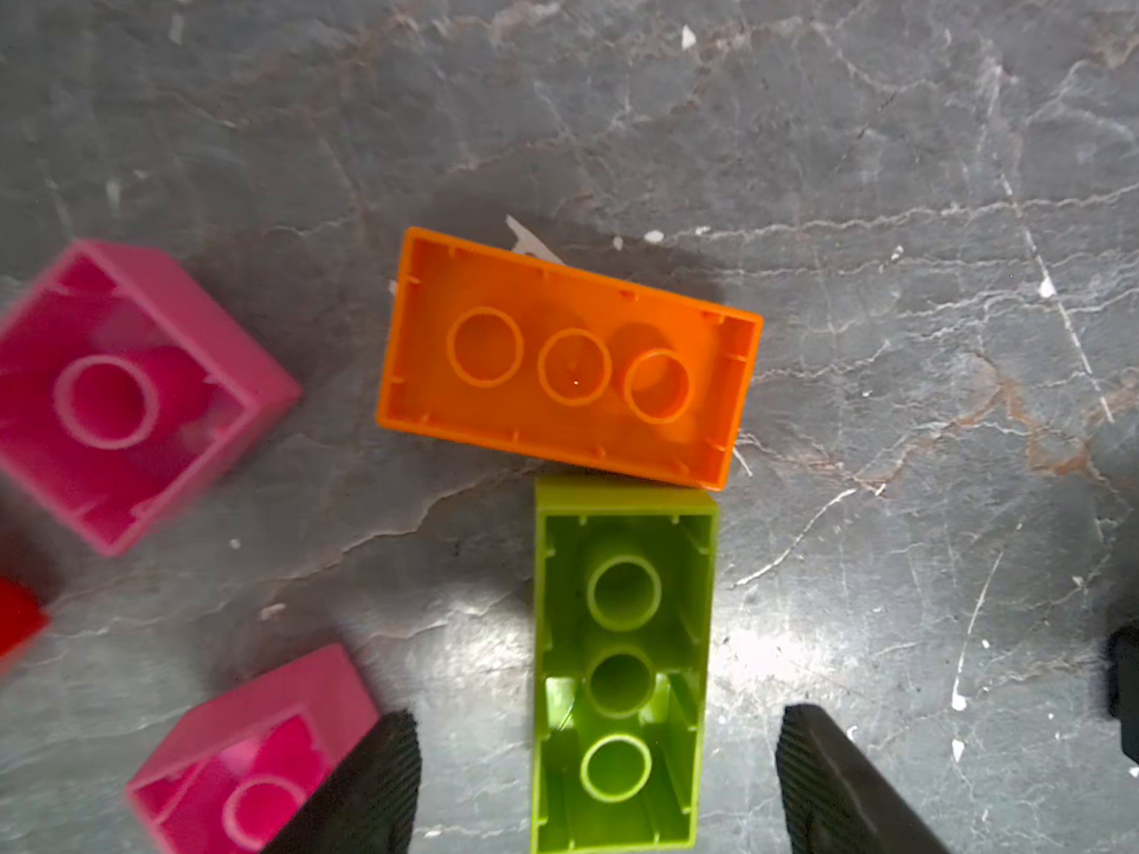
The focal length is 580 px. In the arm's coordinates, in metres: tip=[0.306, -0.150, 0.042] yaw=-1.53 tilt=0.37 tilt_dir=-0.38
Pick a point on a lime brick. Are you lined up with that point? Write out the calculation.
Lime brick: at (617, 671)
Spot straight below the gripper: (592, 710)
Error right in the image: about 0.005 m
Error up in the image: about 0.006 m
Image right, in the arm's axes = (cos(yaw), sin(yaw)) = (cos(-1.53), sin(-1.53)) = (0.041, -0.999)
Image up, in the arm's axes = (-sin(yaw), cos(yaw)) = (0.999, 0.041)
Move = error right * image right + error up * image up = 0.005 * (0.041, -0.999) + 0.006 * (0.999, 0.041) = (0.006, -0.005) m
Target = tip + move = (0.306, -0.150) + (0.006, -0.005) = (0.312, -0.155) m
Length of the move = sqrt(0.006^2 + (-0.005)^2) = 0.008 m
Lined up (within 0.02 m)? 0.008 < 0.02, so yes
